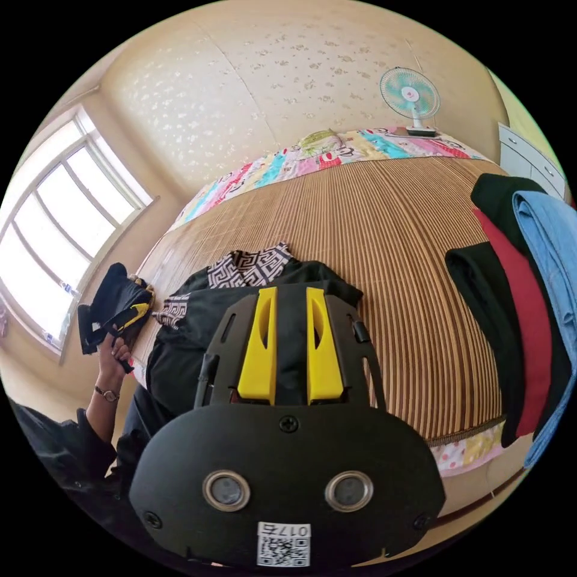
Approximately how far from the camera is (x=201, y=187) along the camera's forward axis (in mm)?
1743

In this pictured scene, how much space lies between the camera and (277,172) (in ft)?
3.045

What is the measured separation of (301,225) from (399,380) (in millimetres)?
459

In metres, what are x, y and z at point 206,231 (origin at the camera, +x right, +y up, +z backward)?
(-0.422, 0.336, -0.771)

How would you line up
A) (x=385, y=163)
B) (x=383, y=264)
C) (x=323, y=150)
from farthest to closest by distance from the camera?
(x=323, y=150) > (x=385, y=163) > (x=383, y=264)

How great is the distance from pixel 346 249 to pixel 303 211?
25.0 cm

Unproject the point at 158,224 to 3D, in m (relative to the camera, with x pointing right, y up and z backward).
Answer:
(-1.629, 0.903, -1.633)

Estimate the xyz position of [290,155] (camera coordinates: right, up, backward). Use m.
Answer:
(0.025, 1.162, -1.099)

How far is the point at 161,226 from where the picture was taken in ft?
5.471

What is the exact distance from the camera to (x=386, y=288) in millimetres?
279

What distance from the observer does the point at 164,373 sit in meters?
0.349

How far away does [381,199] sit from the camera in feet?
1.362

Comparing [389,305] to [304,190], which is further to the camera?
[304,190]

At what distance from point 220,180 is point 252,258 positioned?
1692mm

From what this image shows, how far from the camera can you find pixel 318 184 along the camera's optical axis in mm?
600

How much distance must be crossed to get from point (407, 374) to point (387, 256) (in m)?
0.233

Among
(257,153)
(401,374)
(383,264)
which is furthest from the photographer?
(257,153)

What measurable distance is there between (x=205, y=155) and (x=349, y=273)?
2.142 metres

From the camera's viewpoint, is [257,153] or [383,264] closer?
[383,264]

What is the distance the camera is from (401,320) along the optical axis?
0.239m

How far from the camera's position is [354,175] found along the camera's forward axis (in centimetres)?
55.3

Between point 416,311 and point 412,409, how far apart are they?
0.158 metres

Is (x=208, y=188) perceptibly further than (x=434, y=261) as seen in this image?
Yes
